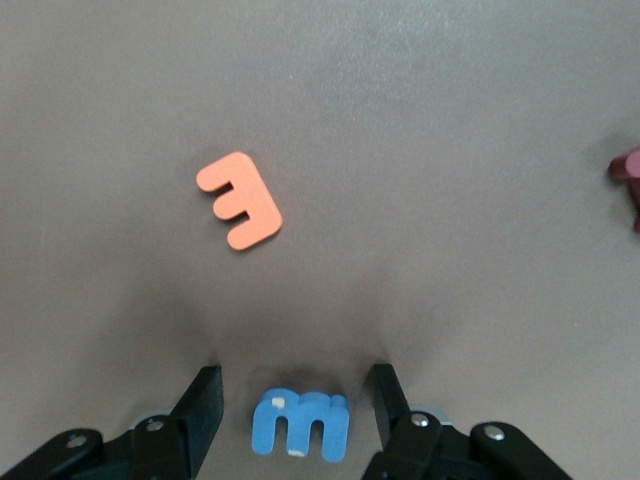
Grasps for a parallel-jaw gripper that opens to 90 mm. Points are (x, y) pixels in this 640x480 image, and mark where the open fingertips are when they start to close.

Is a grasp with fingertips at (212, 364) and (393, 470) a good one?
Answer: Yes

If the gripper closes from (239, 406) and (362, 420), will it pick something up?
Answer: Yes

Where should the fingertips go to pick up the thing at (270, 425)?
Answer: [[294, 471], [307, 366]]

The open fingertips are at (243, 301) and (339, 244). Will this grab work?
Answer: No

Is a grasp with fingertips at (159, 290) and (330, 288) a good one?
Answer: No

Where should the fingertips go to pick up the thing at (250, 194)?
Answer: [[193, 226], [296, 173]]

